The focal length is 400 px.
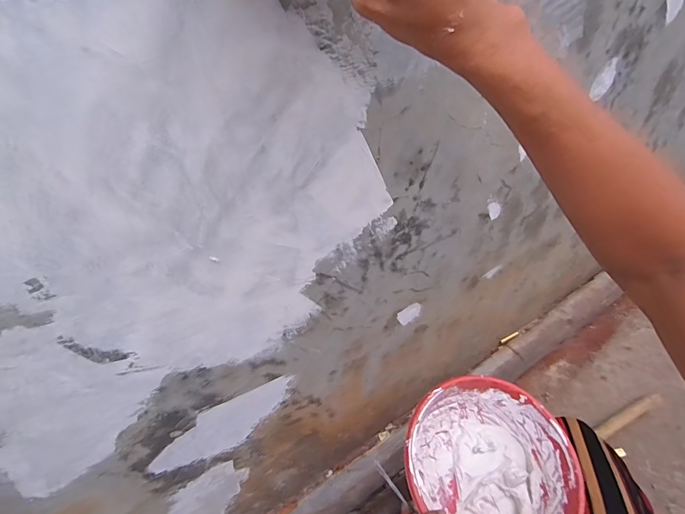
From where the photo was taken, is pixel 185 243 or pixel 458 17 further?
pixel 185 243

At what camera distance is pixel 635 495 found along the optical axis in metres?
0.549

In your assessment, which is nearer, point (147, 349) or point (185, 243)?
point (185, 243)

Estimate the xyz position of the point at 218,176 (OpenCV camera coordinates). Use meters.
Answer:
(-0.097, -0.063, 0.328)

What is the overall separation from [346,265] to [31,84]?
12.22 inches

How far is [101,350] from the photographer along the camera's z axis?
35.3 centimetres

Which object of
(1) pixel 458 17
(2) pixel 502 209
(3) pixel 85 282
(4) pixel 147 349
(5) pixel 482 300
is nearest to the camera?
(1) pixel 458 17

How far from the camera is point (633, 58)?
57.7cm

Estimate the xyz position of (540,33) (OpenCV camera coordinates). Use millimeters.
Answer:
(219, -243, 436)

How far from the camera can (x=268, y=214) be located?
374mm

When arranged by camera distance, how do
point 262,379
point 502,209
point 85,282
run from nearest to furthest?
point 85,282 → point 262,379 → point 502,209

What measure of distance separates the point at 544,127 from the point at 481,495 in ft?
1.879

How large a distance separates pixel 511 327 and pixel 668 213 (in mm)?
755

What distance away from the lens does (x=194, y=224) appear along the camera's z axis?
33.9 centimetres

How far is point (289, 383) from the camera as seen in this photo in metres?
0.542

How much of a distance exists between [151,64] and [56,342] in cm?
22.5

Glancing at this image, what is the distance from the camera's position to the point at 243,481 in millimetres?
621

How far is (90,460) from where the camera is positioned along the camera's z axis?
16.39 inches

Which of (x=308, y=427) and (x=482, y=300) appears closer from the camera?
(x=308, y=427)

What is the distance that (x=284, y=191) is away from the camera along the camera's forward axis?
0.371m

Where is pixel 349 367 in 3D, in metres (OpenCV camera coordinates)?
(0.013, 0.174, 0.613)

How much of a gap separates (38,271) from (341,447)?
61.6 centimetres

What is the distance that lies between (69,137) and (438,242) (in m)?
0.425
